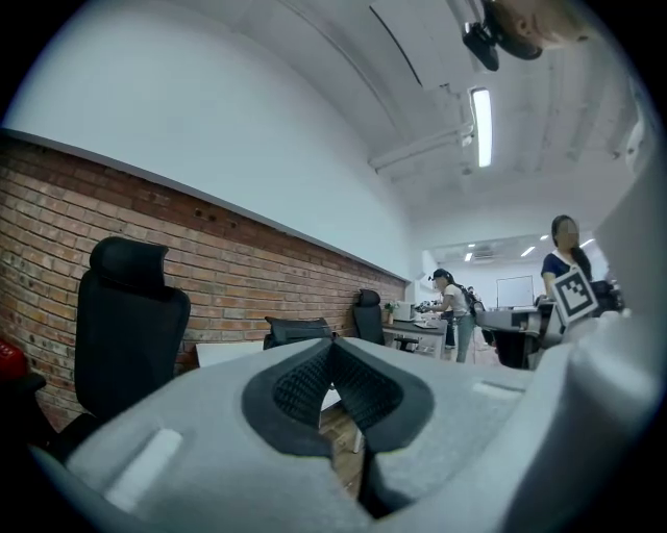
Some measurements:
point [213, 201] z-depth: 611 mm
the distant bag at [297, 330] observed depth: 623 mm
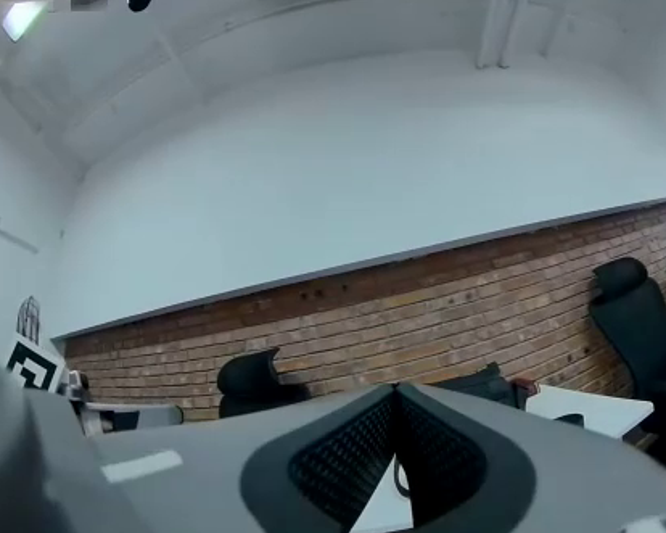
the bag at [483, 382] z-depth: 522 mm
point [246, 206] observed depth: 1221 mm
